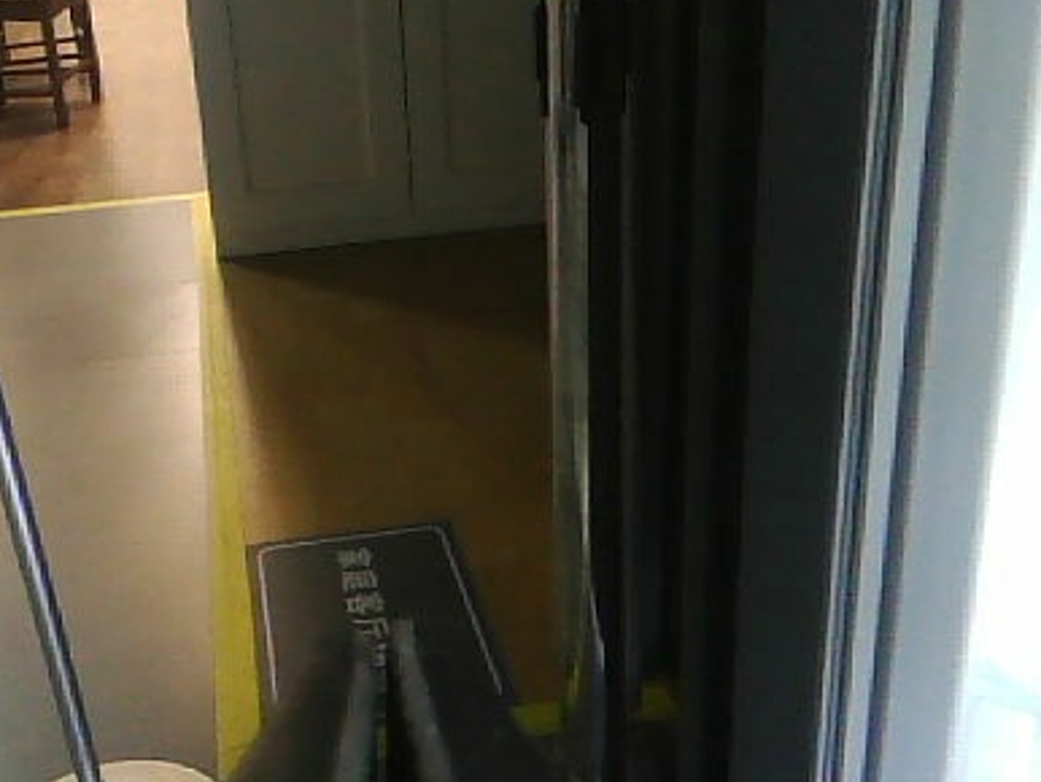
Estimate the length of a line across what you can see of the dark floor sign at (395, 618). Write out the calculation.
Real size ~ 28.9 cm
Endpoints: (259, 629), (479, 612)
Size in pixels = sqrt((479 - 259)**2 + (629 - 612)**2) = 221 px
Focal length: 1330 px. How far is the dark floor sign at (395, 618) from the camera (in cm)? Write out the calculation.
Depth = focal length * real size / size in pixels = 1330 * 28.9 / 221 = 173.9 cm
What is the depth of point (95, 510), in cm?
206.9
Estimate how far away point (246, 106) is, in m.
3.00
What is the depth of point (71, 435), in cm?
232.5
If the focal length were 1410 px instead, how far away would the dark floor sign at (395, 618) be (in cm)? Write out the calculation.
Depth = focal length * real size / size in pixels = 1410 * 28.9 / 221 = 184.4 cm
